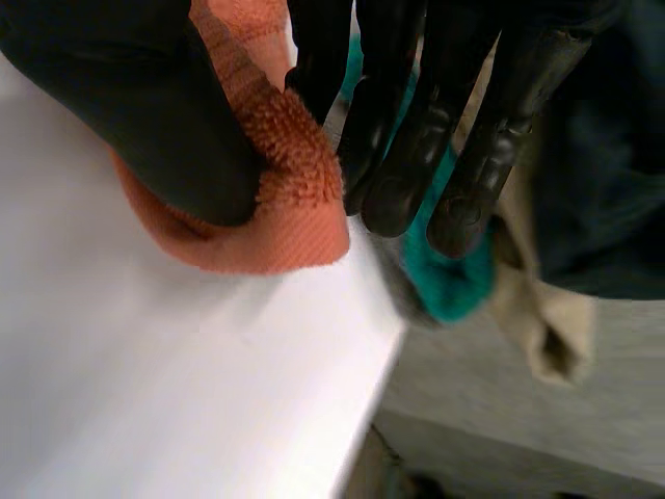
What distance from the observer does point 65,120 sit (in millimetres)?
175
